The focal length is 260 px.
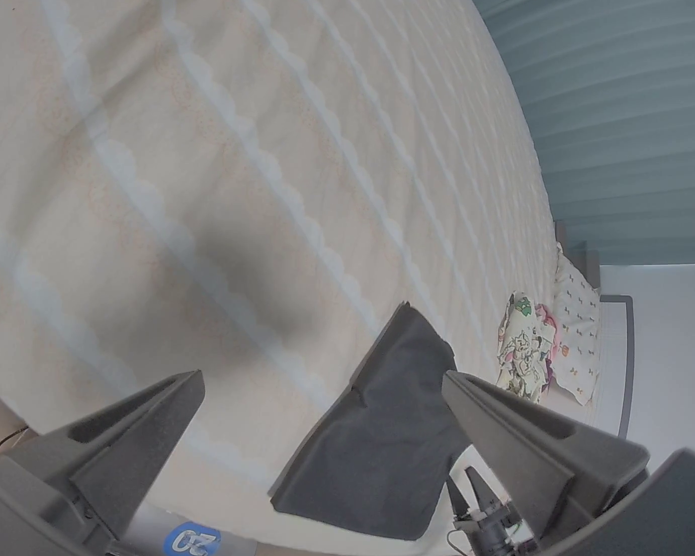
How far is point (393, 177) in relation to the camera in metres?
0.252

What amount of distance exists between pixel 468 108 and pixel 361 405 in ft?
1.663

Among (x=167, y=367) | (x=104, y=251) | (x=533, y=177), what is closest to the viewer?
(x=104, y=251)

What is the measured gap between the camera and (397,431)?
250mm

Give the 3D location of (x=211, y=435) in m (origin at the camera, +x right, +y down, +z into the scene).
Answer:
(-0.084, 0.103, 0.142)

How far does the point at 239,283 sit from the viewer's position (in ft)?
0.503

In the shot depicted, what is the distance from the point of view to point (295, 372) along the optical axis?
0.604 ft

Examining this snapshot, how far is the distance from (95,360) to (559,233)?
200.1 cm

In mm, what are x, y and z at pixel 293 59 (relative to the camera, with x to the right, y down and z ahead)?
(-41, -178, 166)

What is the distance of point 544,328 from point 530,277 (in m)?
0.174

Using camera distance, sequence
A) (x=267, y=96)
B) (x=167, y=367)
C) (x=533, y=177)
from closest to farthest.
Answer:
(x=167, y=367), (x=267, y=96), (x=533, y=177)

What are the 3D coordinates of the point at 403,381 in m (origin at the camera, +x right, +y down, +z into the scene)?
(0.055, 0.102, 0.248)

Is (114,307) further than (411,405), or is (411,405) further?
(411,405)

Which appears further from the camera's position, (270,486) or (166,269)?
(270,486)

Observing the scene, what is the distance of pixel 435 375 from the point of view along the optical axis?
0.289 metres

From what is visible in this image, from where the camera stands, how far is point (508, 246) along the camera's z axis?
20.84 inches

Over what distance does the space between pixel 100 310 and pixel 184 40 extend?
0.176 m

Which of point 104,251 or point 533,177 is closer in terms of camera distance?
point 104,251

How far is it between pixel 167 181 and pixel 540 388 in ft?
2.481

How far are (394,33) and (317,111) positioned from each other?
0.220m

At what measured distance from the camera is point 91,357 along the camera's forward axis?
9.6cm

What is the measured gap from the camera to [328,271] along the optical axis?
201mm

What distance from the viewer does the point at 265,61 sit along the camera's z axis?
0.151 metres
